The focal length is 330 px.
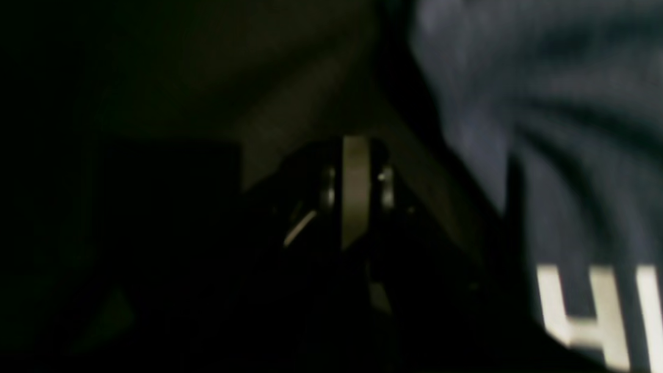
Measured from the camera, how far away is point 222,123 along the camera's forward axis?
110mm

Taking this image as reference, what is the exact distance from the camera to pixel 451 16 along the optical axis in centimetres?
11.8

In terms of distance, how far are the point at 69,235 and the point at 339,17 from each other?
111 mm

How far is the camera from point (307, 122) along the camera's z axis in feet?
0.37

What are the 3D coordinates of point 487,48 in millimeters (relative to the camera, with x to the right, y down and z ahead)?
(58, -51, 120)

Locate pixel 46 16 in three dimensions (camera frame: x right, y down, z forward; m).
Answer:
(-0.090, -0.054, 0.109)

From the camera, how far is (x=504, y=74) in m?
0.12

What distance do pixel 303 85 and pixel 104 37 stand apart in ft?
0.21

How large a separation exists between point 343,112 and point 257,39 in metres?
0.04

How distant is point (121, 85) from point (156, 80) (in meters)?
0.01

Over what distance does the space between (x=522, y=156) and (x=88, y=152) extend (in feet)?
0.47

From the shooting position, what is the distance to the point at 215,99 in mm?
111

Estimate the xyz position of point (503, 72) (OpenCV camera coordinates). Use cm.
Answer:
(6.5, -4.3, 12.1)

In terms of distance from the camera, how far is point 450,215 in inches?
4.49

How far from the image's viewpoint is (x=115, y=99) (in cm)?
10.7

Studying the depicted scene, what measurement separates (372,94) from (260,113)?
0.04m

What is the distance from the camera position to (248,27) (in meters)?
0.12

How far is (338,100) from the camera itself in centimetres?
11.6
